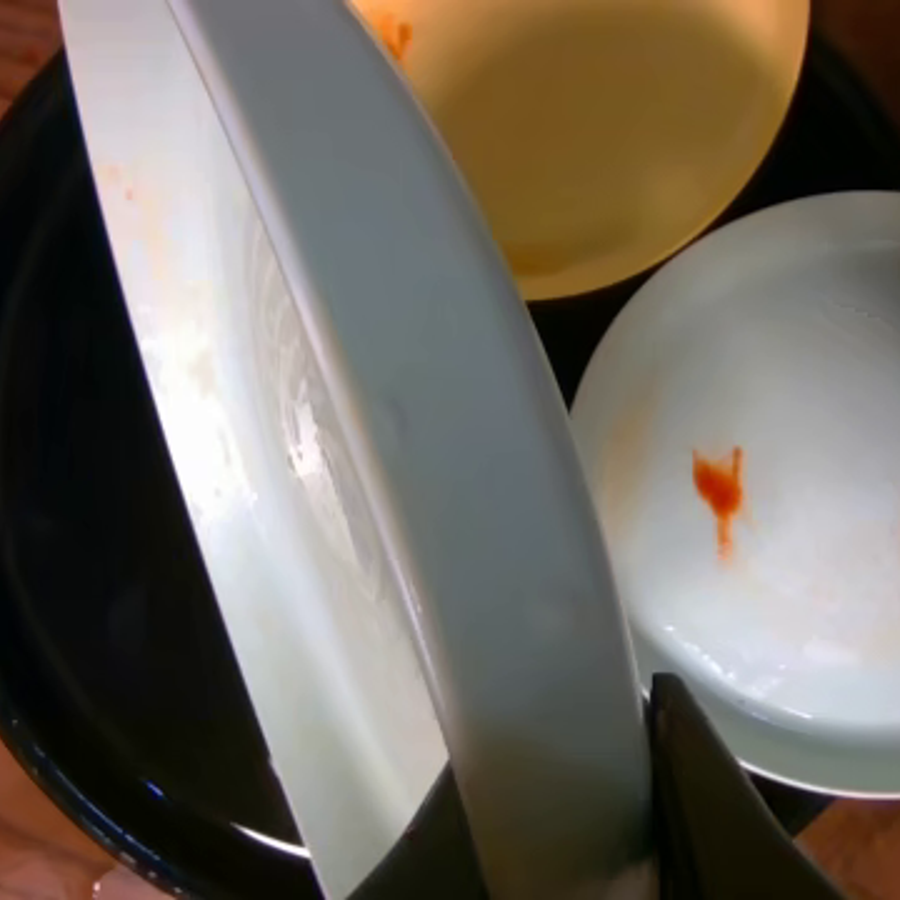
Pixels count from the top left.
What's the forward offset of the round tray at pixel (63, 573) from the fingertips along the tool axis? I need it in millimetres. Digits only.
168

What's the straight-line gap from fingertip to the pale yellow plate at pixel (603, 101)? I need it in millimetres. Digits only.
242

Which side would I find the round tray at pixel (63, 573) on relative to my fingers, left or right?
left

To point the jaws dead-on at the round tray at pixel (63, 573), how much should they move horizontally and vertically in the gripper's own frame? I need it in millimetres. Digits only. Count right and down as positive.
[-179, 88]

